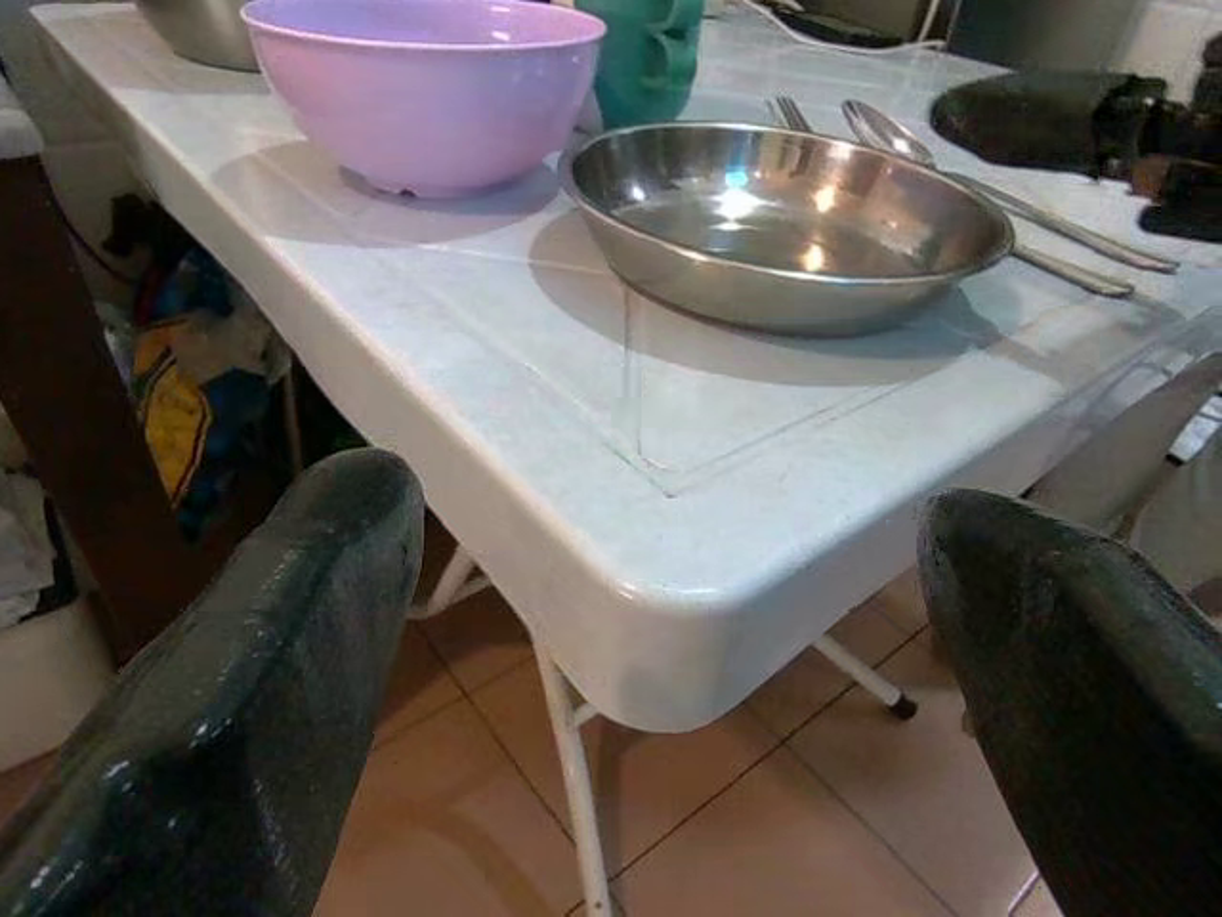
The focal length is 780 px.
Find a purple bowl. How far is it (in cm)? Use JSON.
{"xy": [434, 96], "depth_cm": 28.2}
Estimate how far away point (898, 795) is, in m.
0.91
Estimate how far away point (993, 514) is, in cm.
8.8
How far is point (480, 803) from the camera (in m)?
0.86
